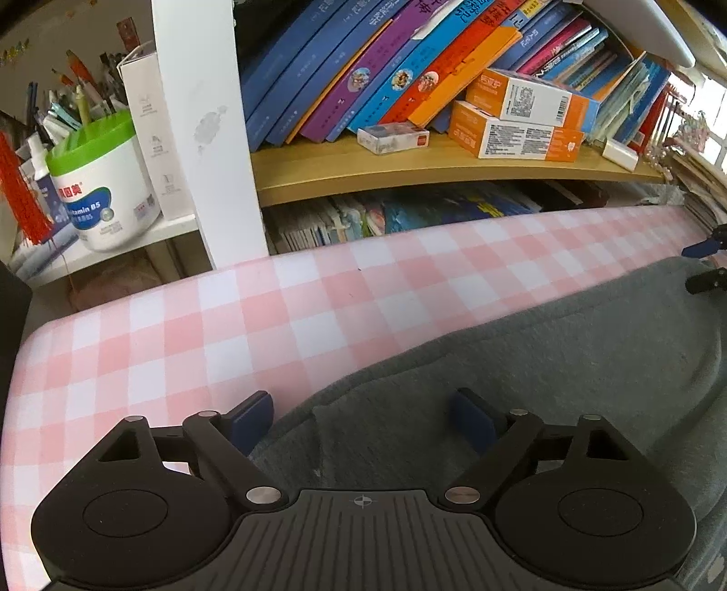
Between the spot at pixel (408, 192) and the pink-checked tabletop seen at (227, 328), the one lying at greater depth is the spot at pixel (408, 192).
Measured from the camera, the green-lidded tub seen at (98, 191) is 18.2 cm away.
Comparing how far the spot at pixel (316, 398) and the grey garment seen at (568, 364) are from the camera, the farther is the grey garment seen at (568, 364).
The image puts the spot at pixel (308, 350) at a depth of 17.7 cm.
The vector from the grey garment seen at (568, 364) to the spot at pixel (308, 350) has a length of 14.6 cm.
